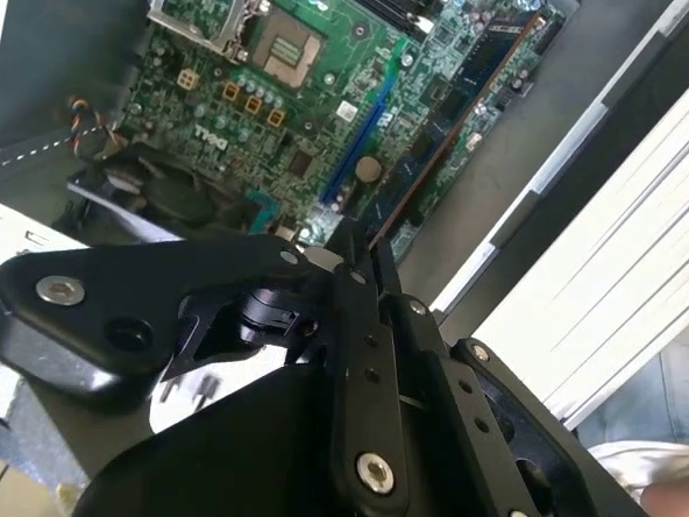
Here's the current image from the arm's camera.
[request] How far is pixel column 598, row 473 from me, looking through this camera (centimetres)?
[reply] Depth: 8.7 centimetres.
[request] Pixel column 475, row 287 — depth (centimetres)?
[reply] 23.2 centimetres, roughly.
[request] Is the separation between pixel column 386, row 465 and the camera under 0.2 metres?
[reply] yes
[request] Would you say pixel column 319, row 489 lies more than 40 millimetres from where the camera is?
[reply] yes
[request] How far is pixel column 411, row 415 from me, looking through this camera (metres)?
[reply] Depth: 0.087 metres.
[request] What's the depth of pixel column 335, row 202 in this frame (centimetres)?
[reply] It's roughly 37.2 centimetres from the lens.
